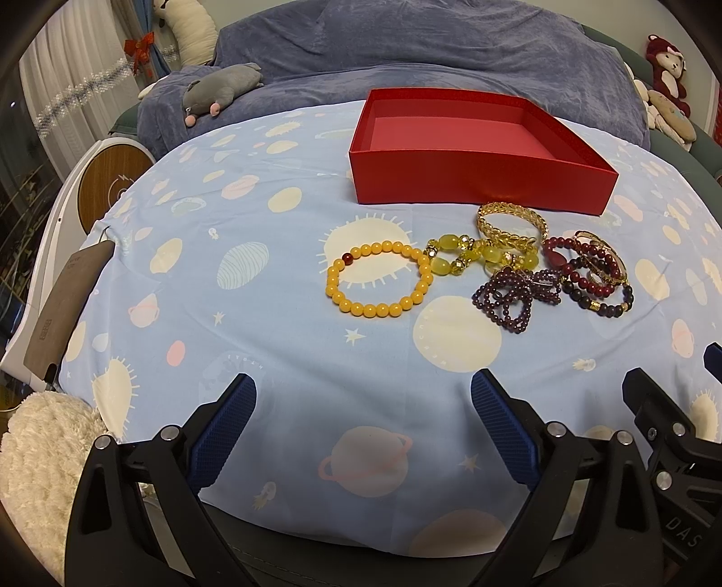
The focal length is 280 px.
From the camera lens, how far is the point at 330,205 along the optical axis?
0.228m

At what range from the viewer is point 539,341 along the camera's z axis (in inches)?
5.29

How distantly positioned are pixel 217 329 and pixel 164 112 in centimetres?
124.8

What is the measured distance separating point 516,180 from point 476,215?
0.148ft

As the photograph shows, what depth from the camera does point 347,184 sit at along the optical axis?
0.803 feet

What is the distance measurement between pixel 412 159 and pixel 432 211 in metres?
0.046

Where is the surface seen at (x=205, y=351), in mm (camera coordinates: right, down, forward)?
(-100, 37, 156)

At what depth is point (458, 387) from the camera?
0.418 feet

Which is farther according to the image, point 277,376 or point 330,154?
point 330,154

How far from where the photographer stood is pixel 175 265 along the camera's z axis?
21.2 centimetres

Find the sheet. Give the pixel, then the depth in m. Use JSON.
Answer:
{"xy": [270, 316], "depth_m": 0.167}

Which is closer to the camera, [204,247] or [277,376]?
[277,376]

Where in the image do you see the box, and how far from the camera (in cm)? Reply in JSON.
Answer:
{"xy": [478, 190], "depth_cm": 19.7}

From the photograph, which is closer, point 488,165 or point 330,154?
point 488,165

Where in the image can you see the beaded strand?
(515,294)

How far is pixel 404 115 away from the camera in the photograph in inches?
13.78

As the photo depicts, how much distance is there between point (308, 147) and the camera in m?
0.318

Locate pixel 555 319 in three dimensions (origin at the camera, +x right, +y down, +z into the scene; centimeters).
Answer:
(11.9, 1.6, 14.0)

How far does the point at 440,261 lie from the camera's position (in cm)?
17.0

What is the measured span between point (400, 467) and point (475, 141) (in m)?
0.344
